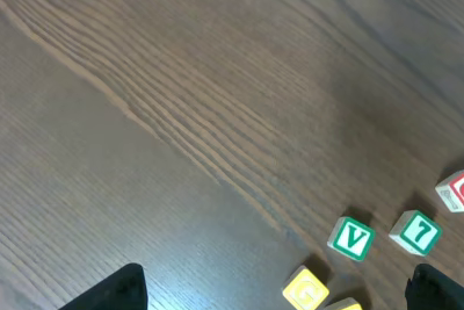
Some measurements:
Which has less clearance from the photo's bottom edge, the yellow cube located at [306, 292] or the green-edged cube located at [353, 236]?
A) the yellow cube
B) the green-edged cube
A)

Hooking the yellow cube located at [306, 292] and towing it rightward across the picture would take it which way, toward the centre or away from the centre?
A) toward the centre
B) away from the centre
B)

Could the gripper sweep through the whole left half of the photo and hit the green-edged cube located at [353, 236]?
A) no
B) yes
A)

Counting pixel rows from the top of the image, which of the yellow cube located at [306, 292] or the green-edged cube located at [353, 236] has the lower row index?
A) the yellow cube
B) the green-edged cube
B)

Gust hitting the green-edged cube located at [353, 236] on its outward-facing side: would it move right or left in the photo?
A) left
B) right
A)

